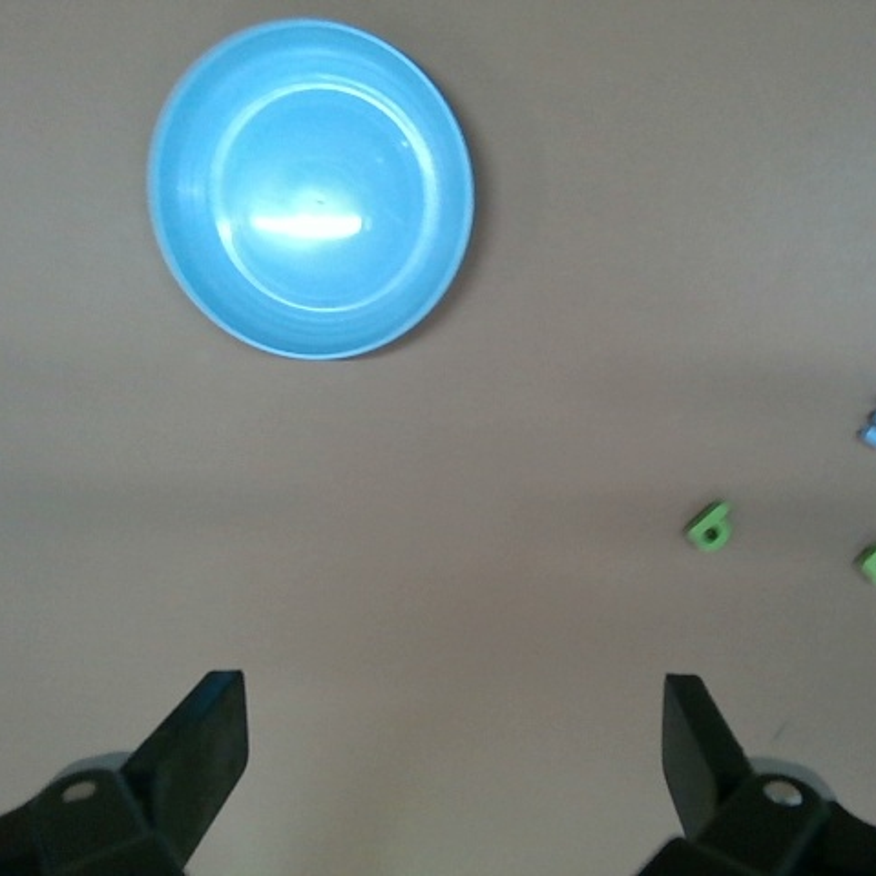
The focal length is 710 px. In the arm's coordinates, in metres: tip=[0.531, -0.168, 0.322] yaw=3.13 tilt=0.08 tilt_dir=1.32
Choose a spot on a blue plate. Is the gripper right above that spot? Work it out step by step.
Blue plate: at (312, 168)
Spot straight below the gripper: (493, 455)
Gap right in the picture ≈ -0.109 m
Gap up in the picture ≈ 0.190 m
Picture right, in the arm's axes = (cos(yaw), sin(yaw)) = (cos(3.13), sin(3.13)) = (-1.000, 0.012)
Picture up, in the arm's axes = (-sin(yaw), cos(yaw)) = (-0.012, -1.000)
Move = gap right × picture right + gap up × picture up = -0.109 × (-1.000, 0.012) + 0.190 × (-0.012, -1.000) = (0.107, -0.191) m
Goal = tip + move = (0.531, -0.168) + (0.107, -0.191) = (0.638, -0.359) m
Distance to move = √(0.107² + (-0.191)²) = 0.219 m
Lined up (within 0.02 m)? 0.219 ≥ 0.02, so no
